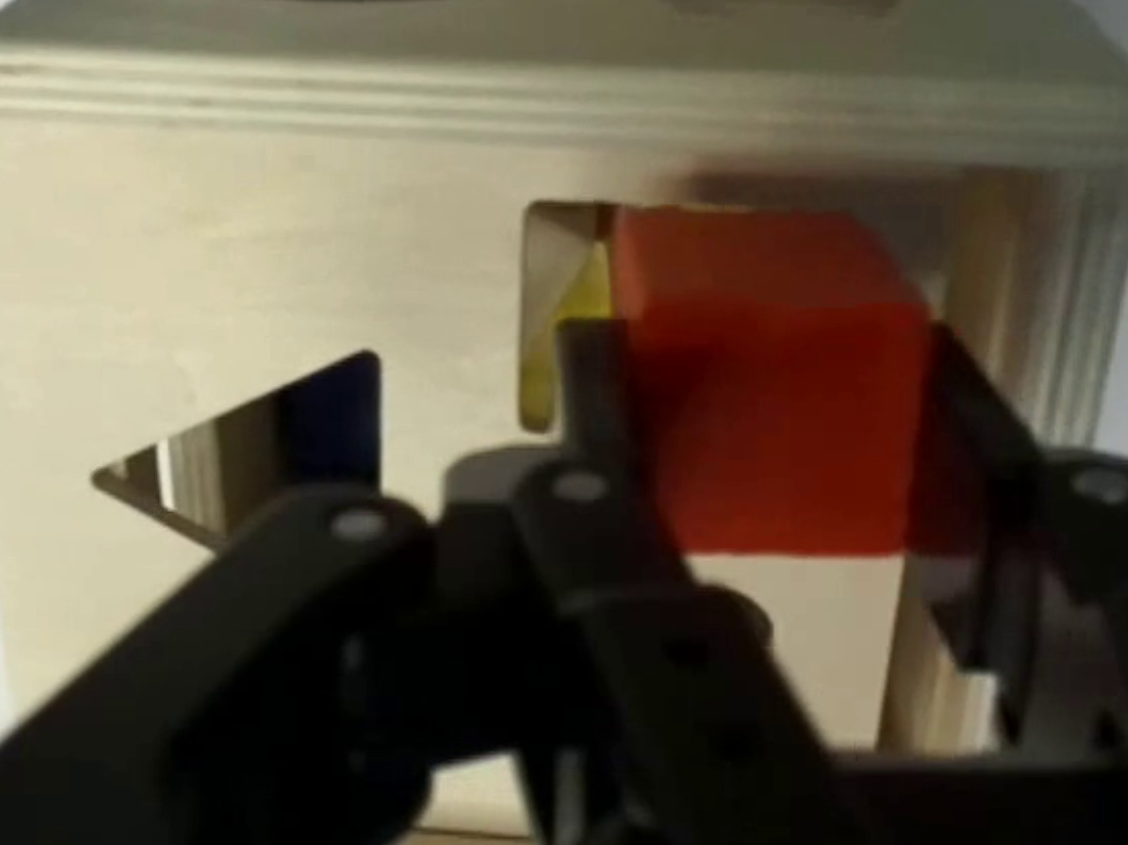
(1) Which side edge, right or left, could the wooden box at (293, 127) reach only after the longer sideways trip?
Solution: Right
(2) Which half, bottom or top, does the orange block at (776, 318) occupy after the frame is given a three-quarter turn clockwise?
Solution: Top
